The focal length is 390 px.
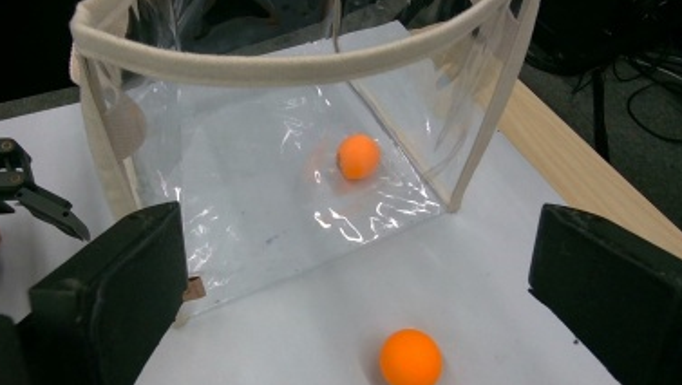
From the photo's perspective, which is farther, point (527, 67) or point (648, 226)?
point (527, 67)

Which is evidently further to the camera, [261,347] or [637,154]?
[637,154]

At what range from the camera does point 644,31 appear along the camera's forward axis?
1.457 meters

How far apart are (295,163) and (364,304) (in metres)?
0.144

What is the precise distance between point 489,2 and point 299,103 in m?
0.275

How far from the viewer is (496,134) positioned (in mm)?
406

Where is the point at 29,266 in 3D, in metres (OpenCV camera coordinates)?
(-0.241, 0.057, 0.292)

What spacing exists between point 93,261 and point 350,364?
0.242 m

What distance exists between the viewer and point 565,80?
57.05 inches

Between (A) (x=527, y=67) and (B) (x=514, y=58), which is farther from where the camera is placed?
(A) (x=527, y=67)

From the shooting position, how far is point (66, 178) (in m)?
0.338

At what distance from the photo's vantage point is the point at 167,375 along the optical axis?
0.848 feet

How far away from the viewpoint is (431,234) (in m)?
0.334

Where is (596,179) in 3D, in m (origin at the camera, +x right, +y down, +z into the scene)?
(0.258, -0.013, 0.407)

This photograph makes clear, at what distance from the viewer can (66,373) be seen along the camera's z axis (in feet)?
0.182

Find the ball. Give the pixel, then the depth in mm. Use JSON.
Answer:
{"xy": [411, 360], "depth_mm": 244}

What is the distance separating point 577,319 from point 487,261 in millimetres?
256

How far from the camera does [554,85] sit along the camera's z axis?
4.694 feet
